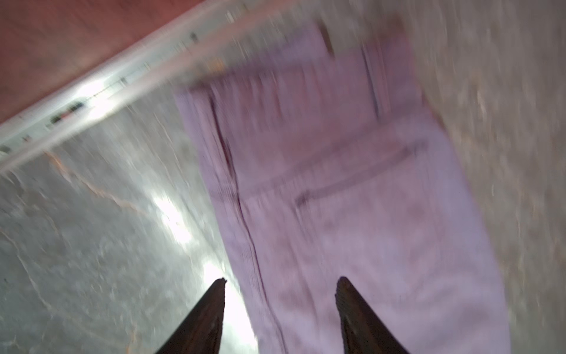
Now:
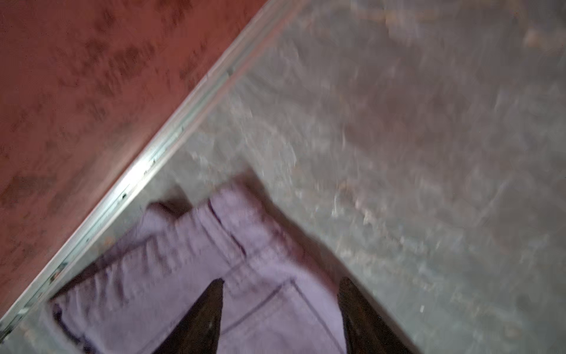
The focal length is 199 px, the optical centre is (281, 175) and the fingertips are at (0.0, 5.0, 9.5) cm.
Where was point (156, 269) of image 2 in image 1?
[313, 95]
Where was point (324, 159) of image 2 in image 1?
[467, 47]
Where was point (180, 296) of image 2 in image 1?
[332, 129]
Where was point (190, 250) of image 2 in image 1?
[347, 87]
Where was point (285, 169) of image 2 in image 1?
[434, 44]
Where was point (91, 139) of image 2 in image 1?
out of view
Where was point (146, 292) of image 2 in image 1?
[301, 114]
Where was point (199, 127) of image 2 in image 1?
out of view
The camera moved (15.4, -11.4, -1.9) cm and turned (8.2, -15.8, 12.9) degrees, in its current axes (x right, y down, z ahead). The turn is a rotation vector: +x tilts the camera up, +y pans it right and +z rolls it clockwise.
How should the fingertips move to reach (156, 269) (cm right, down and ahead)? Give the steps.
Same point in image 1: (313, 95)
Lens distortion: small
Corrected for the turn = (313, 95) rotated by (-8.2, 15.8, -12.9) degrees = (353, 111)
Disparity in x = 353 - 156 = 197 px
Pixels from centre = 353 - 281 = 72 px
Depth = (focal length · move right - pixels from centre · move ahead) / disparity = (199 · 15.4 - 72 · (-1.9)) / 197 = (3064.6 - (-136.8)) / 197 = 3201.4 / 197 = 16.3 cm
Right of the camera ≈ -10.3 cm
Down from the camera ≈ 7.2 cm
From the fingertips = (right, down, depth) - fingertips = (-10.3, 7.2, 16.3) - (0.0, 5.0, 9.5) = (-10.3, 2.2, 6.8) cm
Would closing now pinch that exact spot? no
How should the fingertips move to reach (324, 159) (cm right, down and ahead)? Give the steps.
Same point in image 1: (467, 47)
Lens distortion: small
Corrected for the turn = (467, 47) rotated by (-8.2, 15.8, -12.9) degrees = (530, -2)
Disparity in x = 530 - 324 = 206 px
Pixels from centre = 530 - 281 = 249 px
Depth = (focal length · move right - pixels from centre · move ahead) / disparity = (199 · 15.4 - 249 · (-1.9)) / 206 = (3064.6 - (-473.1)) / 206 = 3537.7 / 206 = 17.2 cm
Right of the camera = (x - centre x) · depth / focal length = (324 - 281) · 17.2 / 199 = 3.7 cm
Down from the camera = (y - centre y) · depth / focal length = (159 - 175) · 17.2 / 199 = -1.4 cm
From the fingertips = (right, down, depth) - fingertips = (3.7, -1.4, 17.2) - (0.0, 5.0, 9.5) = (3.7, -6.4, 7.7) cm
Would closing now pinch that exact spot? no
